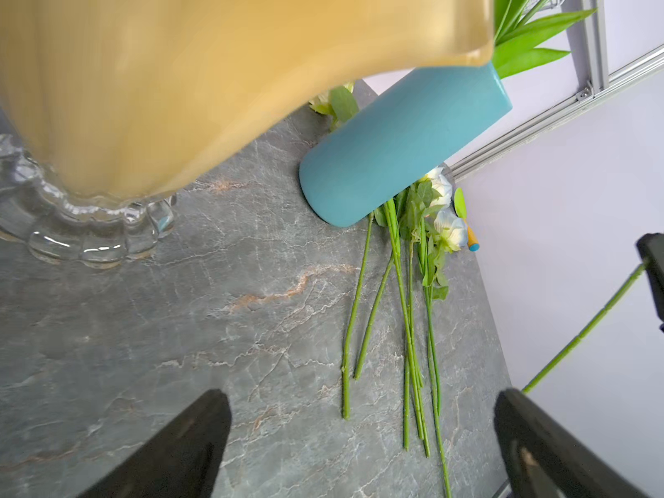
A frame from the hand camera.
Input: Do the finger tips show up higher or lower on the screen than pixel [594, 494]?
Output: higher
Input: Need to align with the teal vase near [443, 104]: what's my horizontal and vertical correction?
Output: 2.8 inches to the right; 3.2 inches up
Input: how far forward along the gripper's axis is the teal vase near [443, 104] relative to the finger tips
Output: 7.7 inches
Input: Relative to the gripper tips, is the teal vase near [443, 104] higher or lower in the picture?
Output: higher
